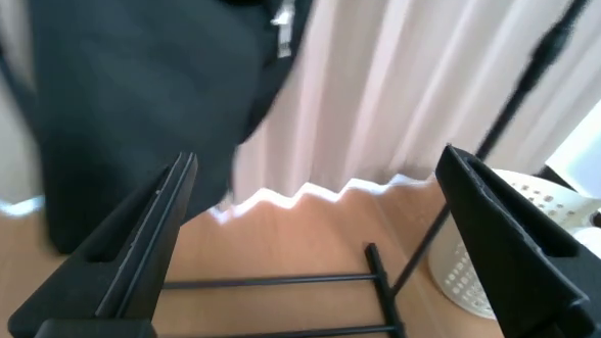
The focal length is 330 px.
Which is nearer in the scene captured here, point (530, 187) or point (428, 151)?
point (530, 187)

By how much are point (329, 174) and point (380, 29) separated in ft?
1.912

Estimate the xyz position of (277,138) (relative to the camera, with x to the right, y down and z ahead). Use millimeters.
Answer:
(-81, -109, 1198)

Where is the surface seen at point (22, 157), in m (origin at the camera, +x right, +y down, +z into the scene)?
(-0.928, -0.038, 1.090)

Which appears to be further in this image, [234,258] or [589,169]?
[589,169]

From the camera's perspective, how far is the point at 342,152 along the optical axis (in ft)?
4.166

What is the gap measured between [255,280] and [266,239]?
187 millimetres

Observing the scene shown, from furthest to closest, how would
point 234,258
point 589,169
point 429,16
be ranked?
1. point 589,169
2. point 234,258
3. point 429,16

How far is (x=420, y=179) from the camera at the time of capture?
4.760ft

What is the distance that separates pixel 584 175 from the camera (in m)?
1.473

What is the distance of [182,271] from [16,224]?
65.5 cm

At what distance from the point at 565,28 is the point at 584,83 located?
0.950 metres

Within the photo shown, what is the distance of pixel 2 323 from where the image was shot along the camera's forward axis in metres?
0.917

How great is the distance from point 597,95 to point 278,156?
1.169m

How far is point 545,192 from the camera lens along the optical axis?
1062 mm

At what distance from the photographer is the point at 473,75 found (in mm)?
1121

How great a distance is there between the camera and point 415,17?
0.972m

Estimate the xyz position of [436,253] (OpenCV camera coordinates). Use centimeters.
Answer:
(45.5, 28.3, 111.7)

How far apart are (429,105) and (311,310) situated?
801 mm

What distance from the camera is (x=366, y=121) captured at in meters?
1.191

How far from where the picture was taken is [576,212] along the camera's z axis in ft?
3.358

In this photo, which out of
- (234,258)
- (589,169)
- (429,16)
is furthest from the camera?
(589,169)

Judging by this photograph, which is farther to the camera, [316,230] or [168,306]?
[316,230]
